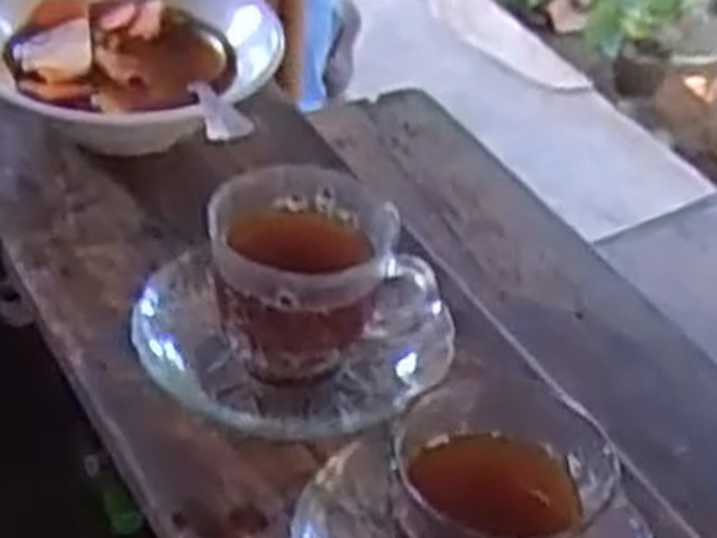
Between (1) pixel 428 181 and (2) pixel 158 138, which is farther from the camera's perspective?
(1) pixel 428 181

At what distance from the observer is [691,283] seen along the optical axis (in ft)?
3.696

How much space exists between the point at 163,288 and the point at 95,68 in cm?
15.9

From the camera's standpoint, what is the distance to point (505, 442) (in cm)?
50.7

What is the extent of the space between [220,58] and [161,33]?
0.151ft

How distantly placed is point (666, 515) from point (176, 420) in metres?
0.210

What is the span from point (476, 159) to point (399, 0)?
6.232 feet

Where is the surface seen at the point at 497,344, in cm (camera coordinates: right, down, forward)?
(6.5, 3.5, 61.2)

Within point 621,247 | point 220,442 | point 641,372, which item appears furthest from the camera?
point 621,247

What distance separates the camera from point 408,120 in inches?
41.40

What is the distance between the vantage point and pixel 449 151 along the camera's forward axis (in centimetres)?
103.7

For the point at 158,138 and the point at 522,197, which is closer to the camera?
the point at 158,138

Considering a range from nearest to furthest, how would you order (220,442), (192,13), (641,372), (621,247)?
(220,442) < (192,13) < (641,372) < (621,247)

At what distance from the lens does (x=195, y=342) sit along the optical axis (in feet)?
1.982

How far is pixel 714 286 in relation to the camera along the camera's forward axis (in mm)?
1138

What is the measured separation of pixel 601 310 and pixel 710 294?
24.2cm

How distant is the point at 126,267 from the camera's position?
649 millimetres

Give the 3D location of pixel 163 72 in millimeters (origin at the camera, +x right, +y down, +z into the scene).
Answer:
(-109, -110, 729)

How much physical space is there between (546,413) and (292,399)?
12.6cm

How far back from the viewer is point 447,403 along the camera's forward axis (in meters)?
0.500

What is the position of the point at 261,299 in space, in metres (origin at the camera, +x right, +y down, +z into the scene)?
(-0.040, 0.013, 0.545)

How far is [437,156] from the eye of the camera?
103.0cm

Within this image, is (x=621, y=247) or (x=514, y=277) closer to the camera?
(x=514, y=277)
